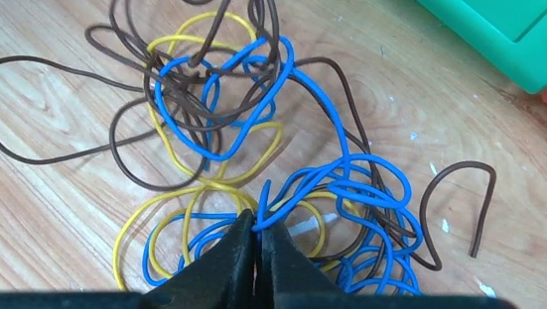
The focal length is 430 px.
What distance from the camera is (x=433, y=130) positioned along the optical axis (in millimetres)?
160

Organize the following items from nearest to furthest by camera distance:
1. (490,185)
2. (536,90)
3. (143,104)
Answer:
(536,90) → (490,185) → (143,104)

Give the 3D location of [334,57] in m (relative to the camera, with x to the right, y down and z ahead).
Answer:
(0.024, -0.039, 0.171)

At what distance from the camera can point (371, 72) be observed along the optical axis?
6.61 inches

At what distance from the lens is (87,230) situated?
0.170 meters

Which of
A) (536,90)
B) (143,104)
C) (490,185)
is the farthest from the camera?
(143,104)

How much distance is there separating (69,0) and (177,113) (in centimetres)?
7.8

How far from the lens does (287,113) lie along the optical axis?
169 mm

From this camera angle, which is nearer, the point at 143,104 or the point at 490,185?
the point at 490,185

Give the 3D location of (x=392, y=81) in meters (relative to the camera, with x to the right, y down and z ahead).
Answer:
(0.046, -0.028, 0.166)

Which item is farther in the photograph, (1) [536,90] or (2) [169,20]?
(2) [169,20]

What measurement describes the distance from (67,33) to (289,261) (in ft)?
0.513

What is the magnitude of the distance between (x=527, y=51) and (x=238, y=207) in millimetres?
109

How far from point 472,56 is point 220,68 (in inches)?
3.81

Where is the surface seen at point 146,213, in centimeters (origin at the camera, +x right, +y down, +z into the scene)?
(-5.0, 2.3, 16.9)

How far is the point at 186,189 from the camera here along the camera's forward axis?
0.167 meters

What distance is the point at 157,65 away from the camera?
0.176m

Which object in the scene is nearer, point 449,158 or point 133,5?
point 449,158

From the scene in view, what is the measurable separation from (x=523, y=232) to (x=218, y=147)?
116mm

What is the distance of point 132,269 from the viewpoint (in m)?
0.164

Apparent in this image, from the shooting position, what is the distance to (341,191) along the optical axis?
141 millimetres

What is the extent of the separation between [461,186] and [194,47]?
0.120m

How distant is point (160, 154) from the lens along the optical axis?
0.567 ft
